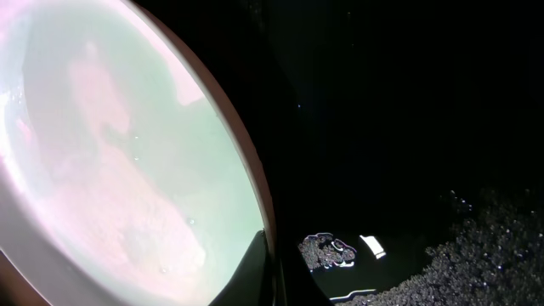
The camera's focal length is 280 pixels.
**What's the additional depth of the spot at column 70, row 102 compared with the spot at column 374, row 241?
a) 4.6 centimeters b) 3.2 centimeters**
b)

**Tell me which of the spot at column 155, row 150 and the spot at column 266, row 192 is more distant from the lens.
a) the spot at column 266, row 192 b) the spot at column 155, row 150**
b)

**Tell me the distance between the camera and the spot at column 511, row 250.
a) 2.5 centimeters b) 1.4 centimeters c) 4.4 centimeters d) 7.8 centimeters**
d)

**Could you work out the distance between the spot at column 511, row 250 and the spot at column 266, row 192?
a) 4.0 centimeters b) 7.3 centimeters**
b)

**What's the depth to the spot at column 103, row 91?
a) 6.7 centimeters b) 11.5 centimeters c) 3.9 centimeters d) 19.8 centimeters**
b)

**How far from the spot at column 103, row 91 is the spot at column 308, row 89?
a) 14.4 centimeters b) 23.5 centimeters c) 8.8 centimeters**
c)

